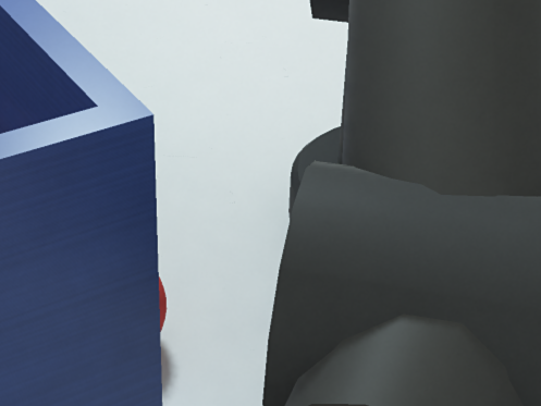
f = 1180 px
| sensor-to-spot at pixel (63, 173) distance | 37.4 cm. |
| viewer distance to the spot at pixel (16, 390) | 41.2 cm. |
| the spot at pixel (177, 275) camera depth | 66.2 cm. |
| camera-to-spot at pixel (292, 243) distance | 36.6 cm. |
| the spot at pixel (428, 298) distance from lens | 35.5 cm. |
